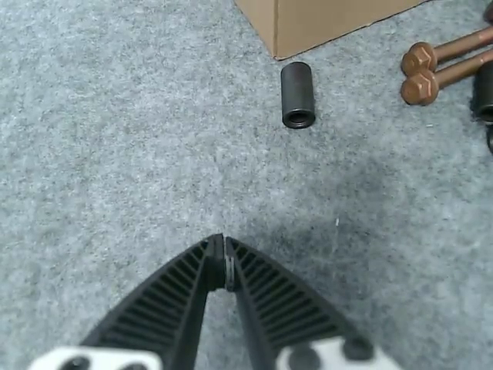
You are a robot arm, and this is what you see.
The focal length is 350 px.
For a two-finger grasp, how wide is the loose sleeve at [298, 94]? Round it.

roughly 2cm

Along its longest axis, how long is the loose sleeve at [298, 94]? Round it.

roughly 4cm

